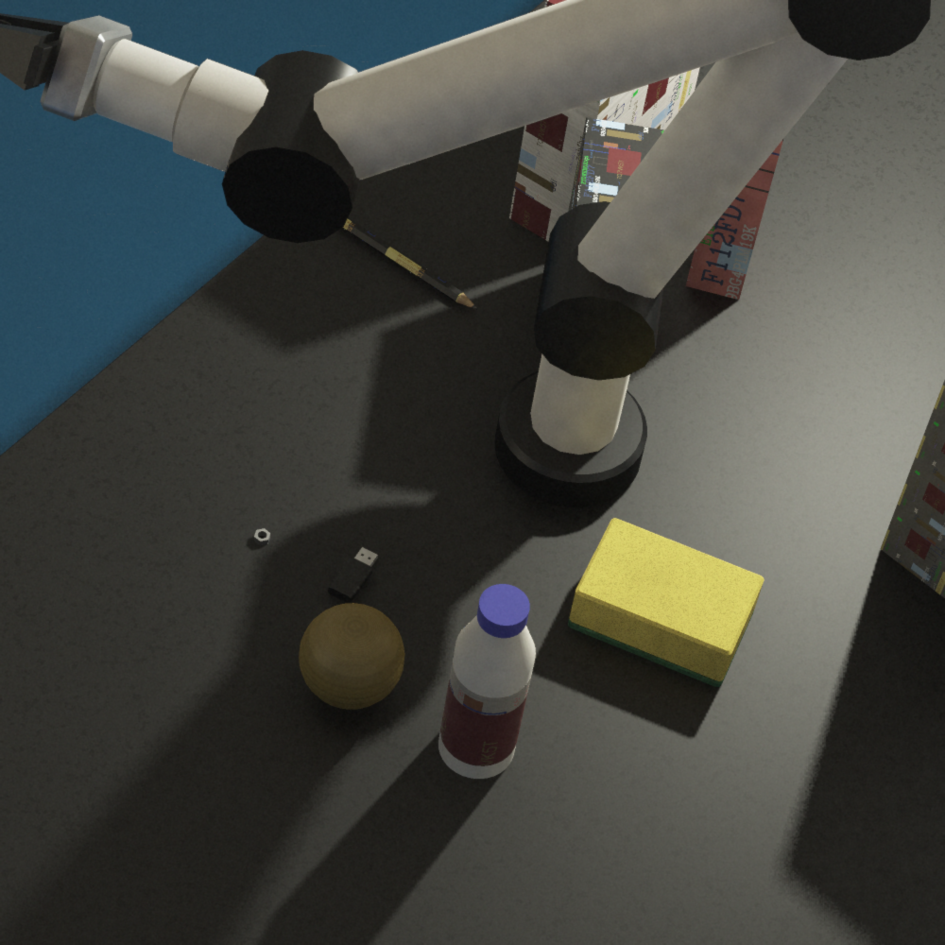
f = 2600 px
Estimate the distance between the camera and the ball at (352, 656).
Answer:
5.3 feet.
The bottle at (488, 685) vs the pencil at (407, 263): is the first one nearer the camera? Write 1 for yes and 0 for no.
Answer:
1
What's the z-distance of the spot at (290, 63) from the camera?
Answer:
5.1 feet.
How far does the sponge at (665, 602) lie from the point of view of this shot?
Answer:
5.5 feet.
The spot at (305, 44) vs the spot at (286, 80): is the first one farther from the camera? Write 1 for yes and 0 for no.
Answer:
1
